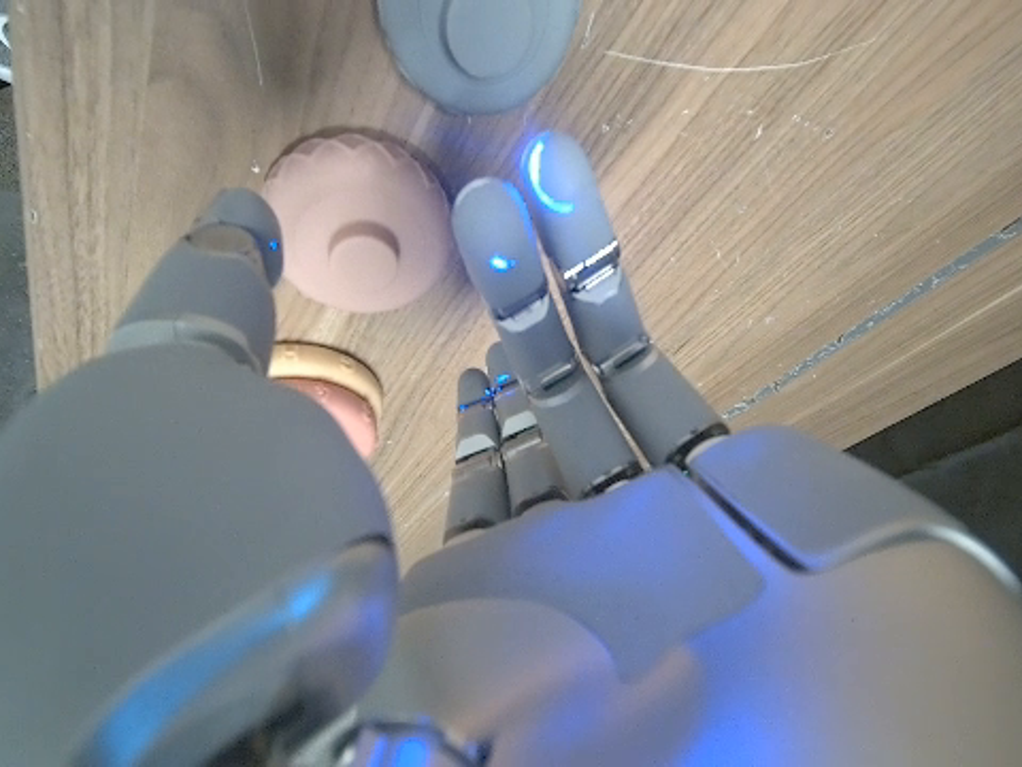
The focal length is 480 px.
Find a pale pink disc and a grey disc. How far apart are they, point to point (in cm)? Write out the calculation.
Pale pink disc: at (363, 218), depth: about 18.2 cm
Grey disc: at (473, 39), depth: about 13.5 cm
Gap in the image plane: about 5.7 cm
Depth gap = 18.2 - 13.5 = 4.7 cm
Total distance = sqrt(gap in the image plane^2 + depth gap^2) = sqrt(5.7^2 + 4.7^2) = 7.4 cm
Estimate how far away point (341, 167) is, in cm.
17.0
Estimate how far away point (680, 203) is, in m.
0.231
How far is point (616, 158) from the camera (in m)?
0.203
